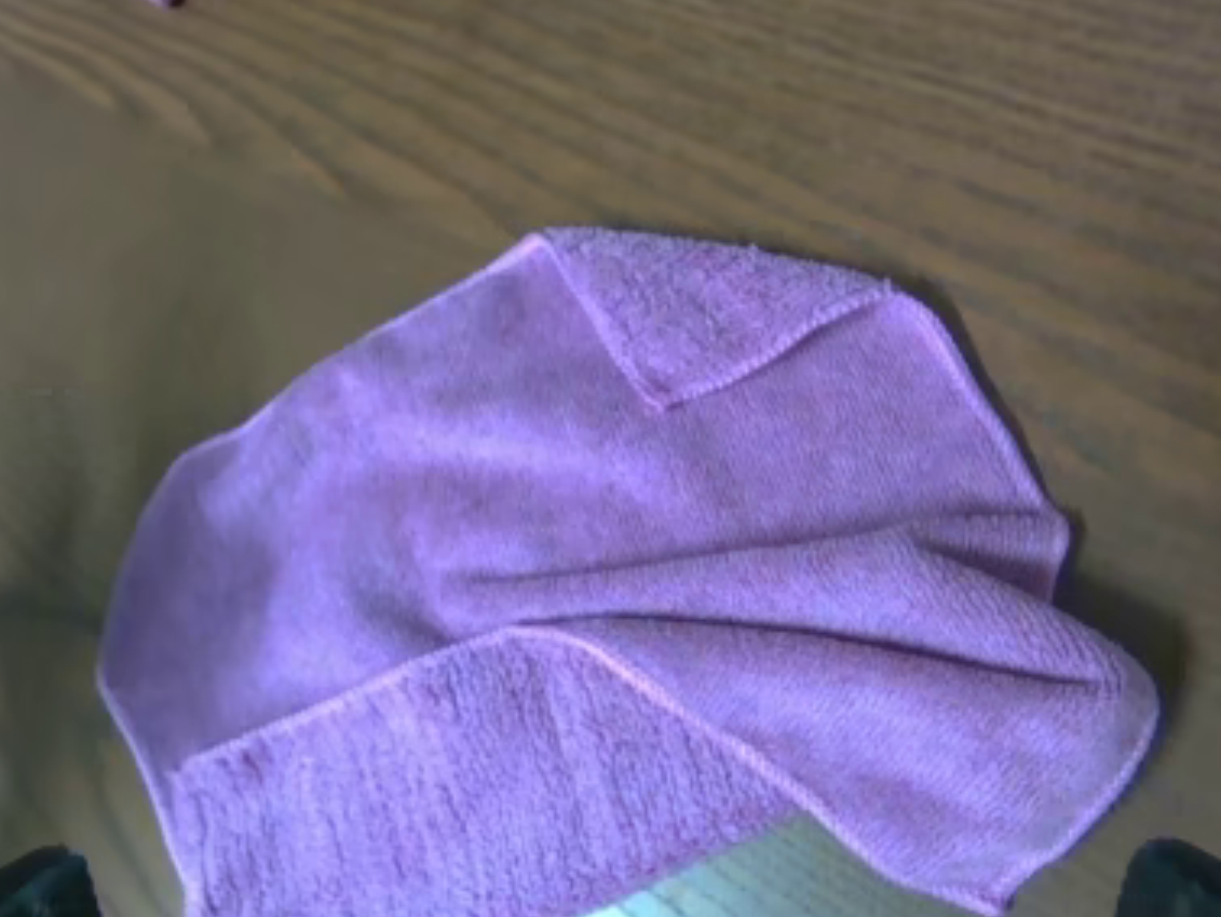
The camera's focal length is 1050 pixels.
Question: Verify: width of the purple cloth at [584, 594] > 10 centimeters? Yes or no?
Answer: yes

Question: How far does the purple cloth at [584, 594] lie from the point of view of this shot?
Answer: 30.9 centimeters

